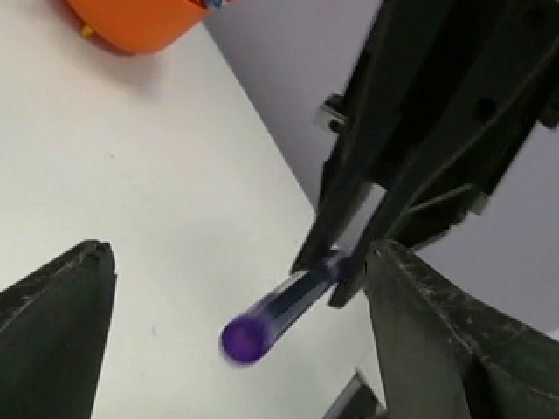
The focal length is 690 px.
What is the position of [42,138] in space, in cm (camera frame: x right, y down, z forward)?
(-17.2, -5.1, 49.1)

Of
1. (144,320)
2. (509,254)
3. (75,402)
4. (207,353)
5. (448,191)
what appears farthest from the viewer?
(509,254)

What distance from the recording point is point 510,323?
97 millimetres

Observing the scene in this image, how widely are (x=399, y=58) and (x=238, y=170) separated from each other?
0.493m

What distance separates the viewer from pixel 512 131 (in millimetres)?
249

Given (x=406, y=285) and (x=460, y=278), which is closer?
(x=406, y=285)

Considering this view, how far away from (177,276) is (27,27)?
0.235 m

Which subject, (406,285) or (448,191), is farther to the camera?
(448,191)

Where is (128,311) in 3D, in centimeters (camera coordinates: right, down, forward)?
(-10.5, 7.1, 47.5)

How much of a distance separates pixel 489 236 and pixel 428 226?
580 mm

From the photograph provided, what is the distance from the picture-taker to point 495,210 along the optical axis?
79.8 cm

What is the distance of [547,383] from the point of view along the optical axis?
0.072 meters

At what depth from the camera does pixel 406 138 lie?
0.232 metres

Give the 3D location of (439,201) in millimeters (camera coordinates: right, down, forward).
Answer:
(59, -3, 253)

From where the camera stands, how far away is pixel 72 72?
56.1 centimetres

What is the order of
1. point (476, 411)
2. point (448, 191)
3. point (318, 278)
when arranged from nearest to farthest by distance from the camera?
point (476, 411), point (318, 278), point (448, 191)

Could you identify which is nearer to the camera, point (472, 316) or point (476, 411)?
point (476, 411)

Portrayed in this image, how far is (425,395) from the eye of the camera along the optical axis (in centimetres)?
10.0

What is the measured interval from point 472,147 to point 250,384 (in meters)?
0.352

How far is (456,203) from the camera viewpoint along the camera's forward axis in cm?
26.1

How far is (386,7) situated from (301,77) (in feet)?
2.055

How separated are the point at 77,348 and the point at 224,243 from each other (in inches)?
19.64

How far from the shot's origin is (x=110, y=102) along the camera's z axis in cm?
58.7
